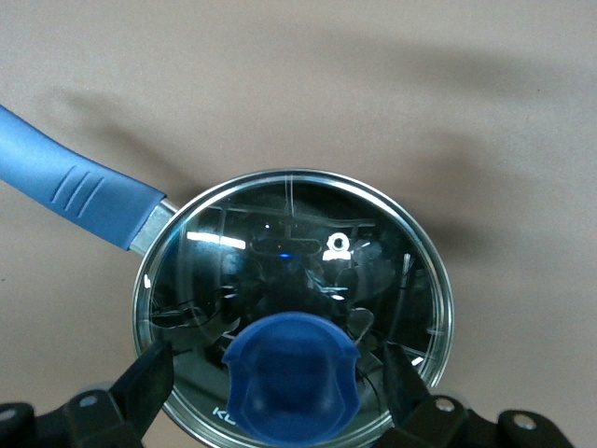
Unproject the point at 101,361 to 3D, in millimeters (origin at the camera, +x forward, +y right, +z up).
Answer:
(282, -157, -105)

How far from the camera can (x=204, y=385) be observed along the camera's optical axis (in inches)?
7.79

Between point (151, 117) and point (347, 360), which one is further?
point (151, 117)

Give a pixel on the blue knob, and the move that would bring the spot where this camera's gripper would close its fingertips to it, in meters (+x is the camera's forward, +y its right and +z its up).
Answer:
[291,375], offset (-0.013, 0.006, 0.000)

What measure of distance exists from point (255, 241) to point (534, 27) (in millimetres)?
257

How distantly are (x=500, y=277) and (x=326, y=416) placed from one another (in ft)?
0.672

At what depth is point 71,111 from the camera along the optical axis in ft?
0.829

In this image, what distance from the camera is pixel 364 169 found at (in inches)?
10.58

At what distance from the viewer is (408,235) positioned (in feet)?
0.589

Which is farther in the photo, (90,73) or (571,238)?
(571,238)

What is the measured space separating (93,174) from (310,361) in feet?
0.449

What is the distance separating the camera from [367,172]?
269 millimetres

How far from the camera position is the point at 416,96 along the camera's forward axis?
0.263m

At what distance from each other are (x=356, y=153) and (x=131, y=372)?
8.03 inches

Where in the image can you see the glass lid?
(294, 299)

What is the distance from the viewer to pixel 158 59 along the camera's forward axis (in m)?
0.250

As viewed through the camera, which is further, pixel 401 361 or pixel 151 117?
pixel 151 117

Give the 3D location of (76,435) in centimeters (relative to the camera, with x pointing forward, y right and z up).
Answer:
(8.8, -5.6, -5.1)

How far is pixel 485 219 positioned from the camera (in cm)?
27.9
